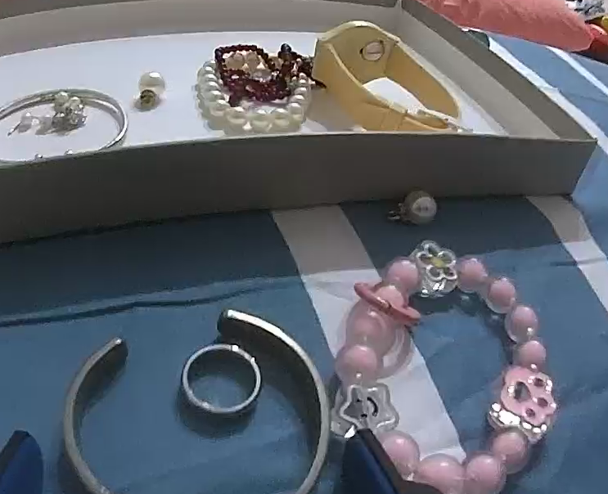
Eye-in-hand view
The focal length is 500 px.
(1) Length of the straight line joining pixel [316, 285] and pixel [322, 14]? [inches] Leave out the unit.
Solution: 9.9
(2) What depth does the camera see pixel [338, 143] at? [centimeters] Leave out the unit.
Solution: 16.8
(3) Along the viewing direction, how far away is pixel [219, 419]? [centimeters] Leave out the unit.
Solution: 12.3
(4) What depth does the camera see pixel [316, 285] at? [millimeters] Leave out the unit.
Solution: 162
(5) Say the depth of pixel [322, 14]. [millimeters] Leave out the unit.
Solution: 337
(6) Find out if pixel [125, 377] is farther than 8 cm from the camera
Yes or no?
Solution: yes
